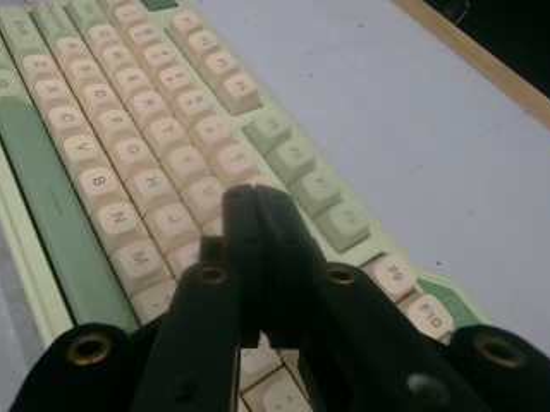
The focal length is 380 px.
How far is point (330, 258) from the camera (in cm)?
15.5
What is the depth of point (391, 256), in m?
0.149
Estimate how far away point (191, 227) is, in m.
0.148
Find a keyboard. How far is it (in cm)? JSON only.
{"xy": [126, 121], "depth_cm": 17.0}
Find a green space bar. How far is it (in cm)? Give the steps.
Position in the image: (98, 304)
Opposite edges: (37, 229), (82, 208)
Apparent size = sqrt((82 - 37)**2 + (229 - 208)**2) = 50 px
Actual size ~ 1.8 cm
Distance = focal length * actual size / apparent size = 380 * 1.8 / 50 = 13.7 cm
